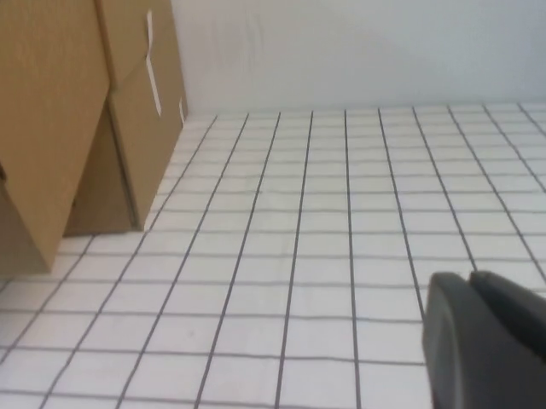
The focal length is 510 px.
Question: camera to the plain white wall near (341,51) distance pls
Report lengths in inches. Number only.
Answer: 28.3

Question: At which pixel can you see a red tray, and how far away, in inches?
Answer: no red tray visible

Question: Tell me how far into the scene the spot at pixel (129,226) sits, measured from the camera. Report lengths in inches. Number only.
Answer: 19.4

